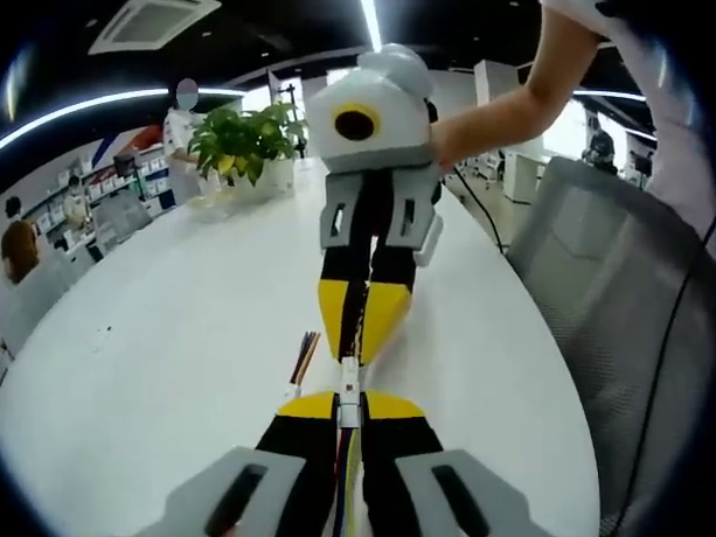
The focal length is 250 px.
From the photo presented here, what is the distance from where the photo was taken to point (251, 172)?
574 mm

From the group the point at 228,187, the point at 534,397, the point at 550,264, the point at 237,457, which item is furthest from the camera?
the point at 228,187

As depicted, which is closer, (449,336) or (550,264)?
(449,336)

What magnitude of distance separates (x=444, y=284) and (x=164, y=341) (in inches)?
13.58

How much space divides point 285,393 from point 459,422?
0.128 meters

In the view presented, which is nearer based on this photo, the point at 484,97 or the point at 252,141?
the point at 252,141

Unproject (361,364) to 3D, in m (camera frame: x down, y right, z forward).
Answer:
(0.053, 0.002, 0.129)

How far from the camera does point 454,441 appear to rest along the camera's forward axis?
0.405 feet

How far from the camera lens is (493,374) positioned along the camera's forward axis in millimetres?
164

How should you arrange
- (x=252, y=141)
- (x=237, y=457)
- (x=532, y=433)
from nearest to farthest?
1. (x=237, y=457)
2. (x=532, y=433)
3. (x=252, y=141)

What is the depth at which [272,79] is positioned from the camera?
5.055 feet

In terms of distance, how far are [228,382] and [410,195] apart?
208mm

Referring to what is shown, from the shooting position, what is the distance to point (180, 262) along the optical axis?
40.4 cm

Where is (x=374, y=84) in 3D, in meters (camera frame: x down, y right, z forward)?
(-0.102, 0.009, 0.108)

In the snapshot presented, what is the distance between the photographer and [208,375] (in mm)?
182

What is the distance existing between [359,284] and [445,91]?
5.845m

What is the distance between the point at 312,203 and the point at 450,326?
0.483 meters

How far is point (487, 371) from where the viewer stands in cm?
16.8

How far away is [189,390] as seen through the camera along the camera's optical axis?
16.5 centimetres

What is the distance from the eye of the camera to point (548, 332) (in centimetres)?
18.8

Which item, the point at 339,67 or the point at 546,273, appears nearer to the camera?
the point at 546,273

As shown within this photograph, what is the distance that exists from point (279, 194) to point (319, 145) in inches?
23.22

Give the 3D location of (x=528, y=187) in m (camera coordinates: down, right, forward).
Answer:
(-1.217, 2.520, 2.859)
